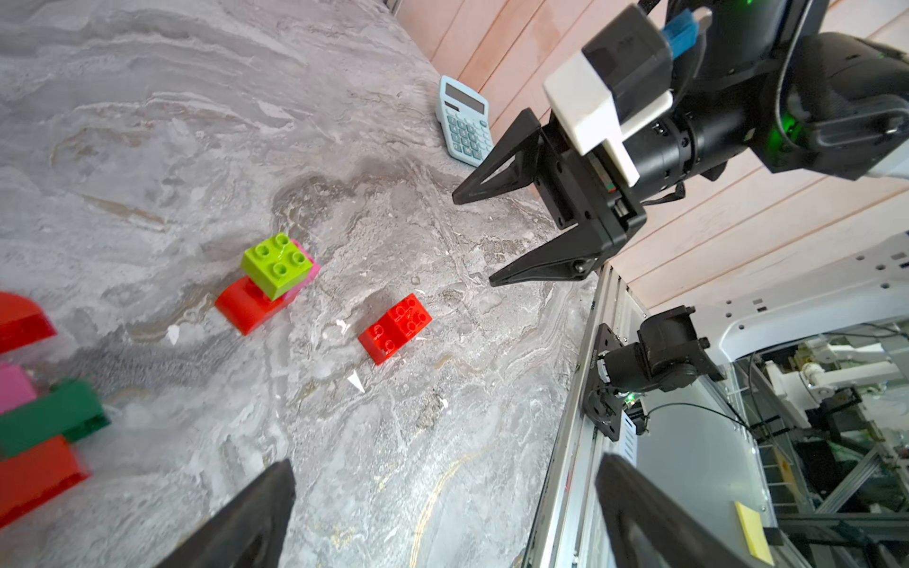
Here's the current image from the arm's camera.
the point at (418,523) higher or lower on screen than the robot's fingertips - lower
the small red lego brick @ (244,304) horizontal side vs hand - left
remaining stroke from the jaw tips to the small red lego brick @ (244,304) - 14 centimeters
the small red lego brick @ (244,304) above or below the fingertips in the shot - above
